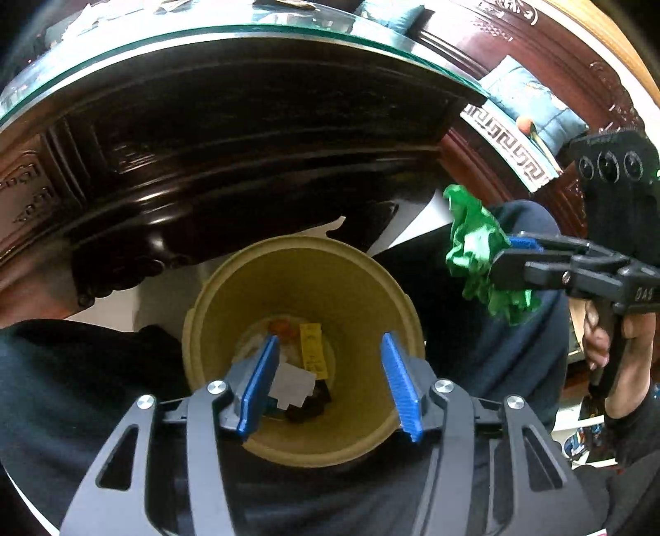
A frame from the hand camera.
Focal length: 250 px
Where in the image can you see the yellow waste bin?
column 371, row 288
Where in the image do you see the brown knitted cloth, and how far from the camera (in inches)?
Brown knitted cloth not visible
